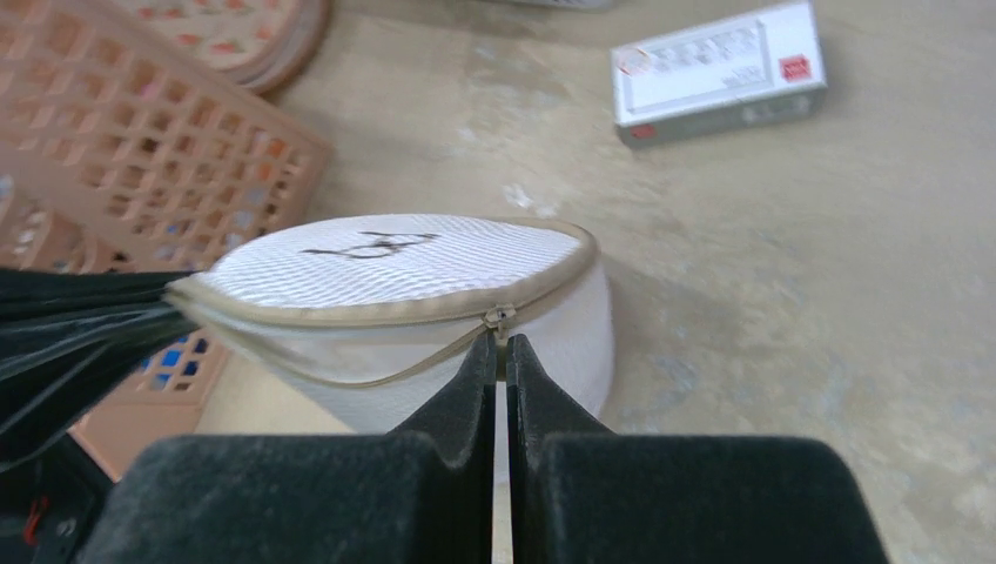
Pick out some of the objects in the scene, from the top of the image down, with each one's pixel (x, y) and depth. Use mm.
1. white rectangular box: [765, 66], 281 mm
2. pink plastic basket: [121, 150], 311 mm

